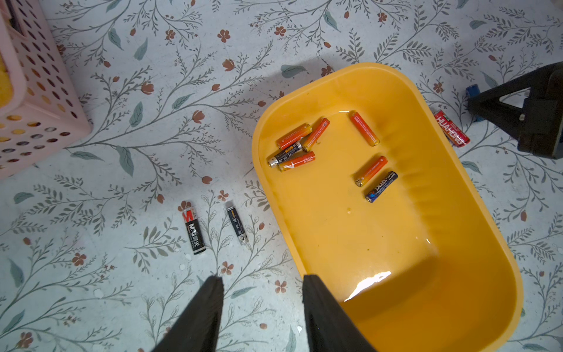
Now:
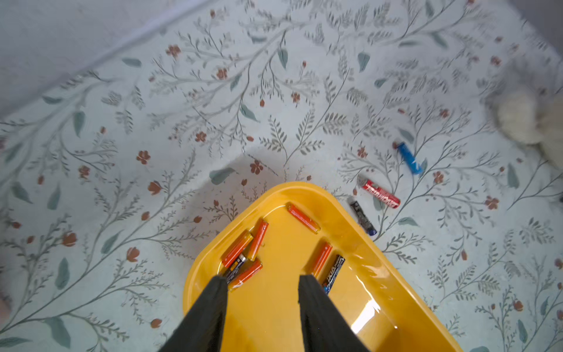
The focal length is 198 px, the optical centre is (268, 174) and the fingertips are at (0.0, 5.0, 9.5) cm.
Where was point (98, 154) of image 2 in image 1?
[184, 22]
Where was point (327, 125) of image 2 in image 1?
[408, 51]
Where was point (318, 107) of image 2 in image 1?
[403, 32]
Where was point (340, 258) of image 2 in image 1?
[393, 173]
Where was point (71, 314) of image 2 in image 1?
[138, 149]
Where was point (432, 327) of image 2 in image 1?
[492, 245]
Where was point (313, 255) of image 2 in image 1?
[365, 165]
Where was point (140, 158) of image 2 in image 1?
[221, 36]
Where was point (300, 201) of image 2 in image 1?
[366, 109]
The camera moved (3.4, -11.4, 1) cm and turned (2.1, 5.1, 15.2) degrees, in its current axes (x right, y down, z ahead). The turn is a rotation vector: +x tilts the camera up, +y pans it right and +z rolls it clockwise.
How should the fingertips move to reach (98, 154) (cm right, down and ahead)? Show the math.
Same point in image 1: (184, 22)
Lens distortion: small, but non-square pixels can throw off triangulation
Depth ~ 23.8 cm
Right of the camera = (x - centre x) * depth / focal length = (98 - 268) * 23.8 / 198 = -20.4 cm
Down from the camera = (y - centre y) * depth / focal length = (154 - 174) * 23.8 / 198 = -2.4 cm
Offset = (right, down, depth) - fingertips = (-20.4, -2.4, 23.8) - (0.0, 5.0, 9.5) = (-20.4, -7.4, 14.3) cm
Is that point where the fingertips would close? no
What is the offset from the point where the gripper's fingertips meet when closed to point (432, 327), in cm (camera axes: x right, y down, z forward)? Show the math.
Same point in image 1: (492, 245)
Lens distortion: small
Without the rotation = (492, 245) rotated by (-2.1, -5.1, -15.2) degrees = (467, 192)
Disparity in y = 192 - 327 = -135 px
Pixels from centre = 192 - 174 = 18 px
Depth = (focal length * move down - pixels from centre * move ahead) / disparity = (198 * (-11.4) - 18 * 1) / (-135) = (-2257.2 - 18) / (-135) = -2275.2 / (-135) = 16.9 cm
Right of the camera ~ 14.1 cm
Down from the camera ~ 12.3 cm
Offset = (right, down, depth) - fingertips = (14.1, 12.3, 16.9) - (0.0, 5.0, 9.5) = (14.1, 7.3, 7.4) cm
Is that point where the fingertips would close? no
